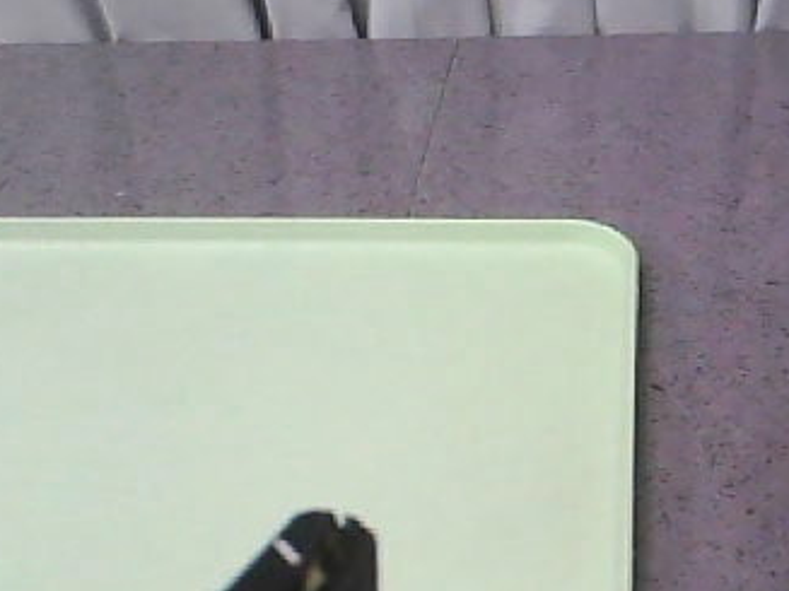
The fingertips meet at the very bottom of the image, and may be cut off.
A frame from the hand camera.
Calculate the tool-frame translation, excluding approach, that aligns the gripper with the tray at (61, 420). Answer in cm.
19.8 centimetres to the left and 15.1 centimetres down

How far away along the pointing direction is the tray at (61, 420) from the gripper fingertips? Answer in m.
0.316 metres

